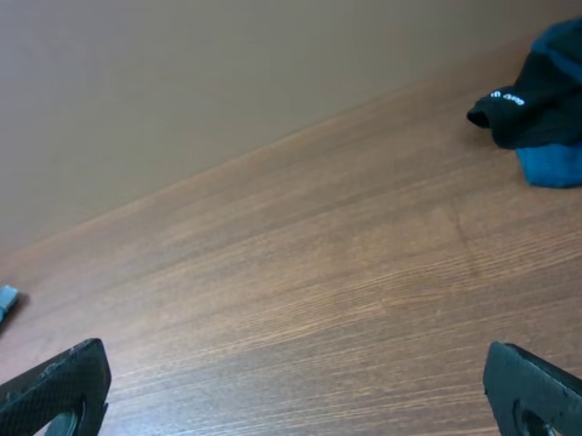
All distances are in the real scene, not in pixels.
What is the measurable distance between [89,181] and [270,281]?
0.46 m

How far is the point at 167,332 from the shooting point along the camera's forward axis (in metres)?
0.39

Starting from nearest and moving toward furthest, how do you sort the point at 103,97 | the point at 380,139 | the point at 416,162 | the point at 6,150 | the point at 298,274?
the point at 298,274
the point at 416,162
the point at 380,139
the point at 103,97
the point at 6,150

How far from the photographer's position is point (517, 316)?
0.806 feet

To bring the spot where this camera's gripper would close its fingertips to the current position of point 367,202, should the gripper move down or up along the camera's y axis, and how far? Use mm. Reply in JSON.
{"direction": "up", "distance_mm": 50}

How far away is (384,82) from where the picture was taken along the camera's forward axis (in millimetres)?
570

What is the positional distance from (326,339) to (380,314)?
0.04 m

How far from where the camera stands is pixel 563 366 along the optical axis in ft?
0.70

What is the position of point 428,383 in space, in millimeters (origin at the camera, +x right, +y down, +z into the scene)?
(85, 102, 239)

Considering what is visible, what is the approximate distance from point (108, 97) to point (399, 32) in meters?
0.43

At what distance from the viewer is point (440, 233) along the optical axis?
0.33 meters

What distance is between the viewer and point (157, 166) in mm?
658

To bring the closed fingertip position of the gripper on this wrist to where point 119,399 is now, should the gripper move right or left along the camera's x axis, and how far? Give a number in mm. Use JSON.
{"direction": "left", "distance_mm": 153}

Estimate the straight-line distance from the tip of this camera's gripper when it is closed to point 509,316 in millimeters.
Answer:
208

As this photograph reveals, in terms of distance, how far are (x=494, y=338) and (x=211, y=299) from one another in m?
0.26

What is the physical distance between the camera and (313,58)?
21.67 inches

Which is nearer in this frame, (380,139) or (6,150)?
(380,139)

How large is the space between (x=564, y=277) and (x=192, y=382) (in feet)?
0.94

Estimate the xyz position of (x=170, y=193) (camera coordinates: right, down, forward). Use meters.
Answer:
(-0.196, -0.040, 0.648)

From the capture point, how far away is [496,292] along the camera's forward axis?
0.866 ft

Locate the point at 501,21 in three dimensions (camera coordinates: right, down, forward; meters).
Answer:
(0.285, -0.267, 0.516)

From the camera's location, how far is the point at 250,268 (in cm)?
40.6

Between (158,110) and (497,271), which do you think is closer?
(497,271)

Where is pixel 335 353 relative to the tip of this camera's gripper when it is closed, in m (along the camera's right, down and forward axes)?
(0.029, 0.064, 0.191)

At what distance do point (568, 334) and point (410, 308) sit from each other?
0.10 meters

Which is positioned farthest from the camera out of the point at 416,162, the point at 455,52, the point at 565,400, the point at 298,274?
the point at 455,52

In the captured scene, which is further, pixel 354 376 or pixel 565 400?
pixel 354 376
